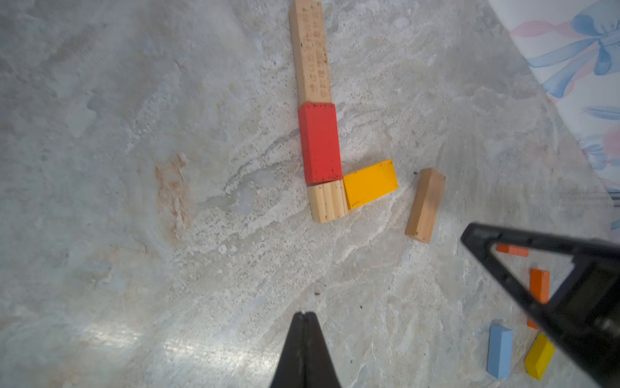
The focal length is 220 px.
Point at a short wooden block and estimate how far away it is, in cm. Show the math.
Position in the image: (429, 193)
Endpoints: (416, 240), (435, 169)
Size in the image = √((435 − 416)² + (240 − 169)²) = 73 px
Real size ≈ 7.8 cm
Depth = focal length × real size ÷ size in the image = 220 × 7.8 ÷ 73 = 23.5 cm
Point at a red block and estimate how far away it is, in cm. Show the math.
Position in the image: (317, 115)
Endpoints: (301, 143), (338, 139)
Size in the image = √((338 − 301)² + (143 − 139)²) = 37 px
Real size ≈ 3.2 cm
Depth = focal length × real size ÷ size in the image = 220 × 3.2 ÷ 37 = 19.0 cm
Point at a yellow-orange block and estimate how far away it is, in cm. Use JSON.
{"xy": [543, 349], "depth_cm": 36.1}
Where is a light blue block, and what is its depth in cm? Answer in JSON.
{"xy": [500, 336], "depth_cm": 30.4}
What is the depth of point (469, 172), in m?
0.293
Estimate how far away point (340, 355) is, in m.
0.204
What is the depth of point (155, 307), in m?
0.143
